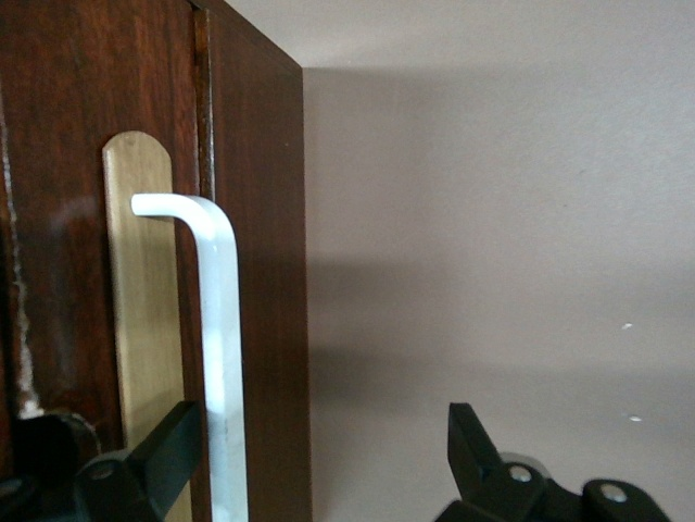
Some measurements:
Weighing the bar located at (223, 358) against the spot at (305, 246) for camera distance, the nearer is the bar located at (223, 358).
Weighing the drawer located at (65, 163) against the spot at (555, 38) for camera distance, the nearer is the drawer located at (65, 163).
The image puts the spot at (623, 452) at a depth of 0.247 m.
Relative to the camera, the spot at (366, 235) sits at a depth of 0.277 m.
The camera sees the spot at (289, 35) at a depth of 0.277 m.
